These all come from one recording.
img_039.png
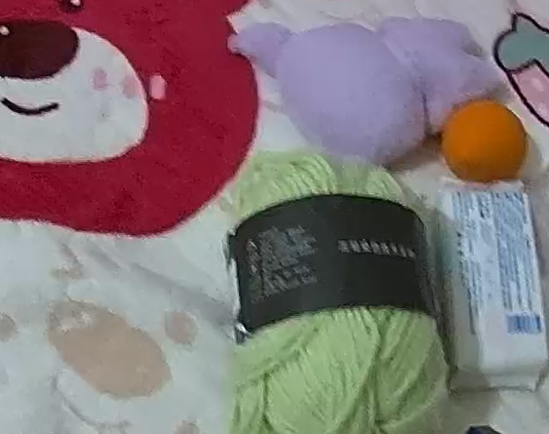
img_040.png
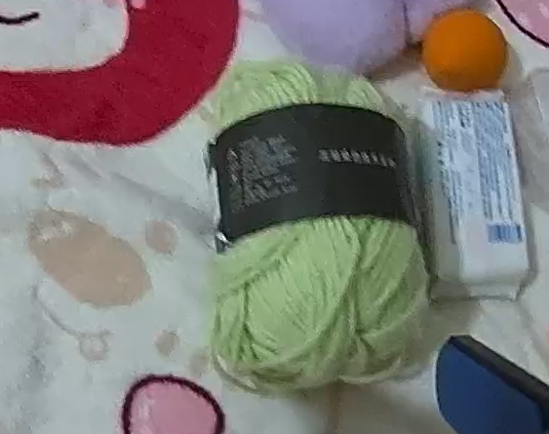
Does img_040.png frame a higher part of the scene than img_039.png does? no
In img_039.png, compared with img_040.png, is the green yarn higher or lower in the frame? lower
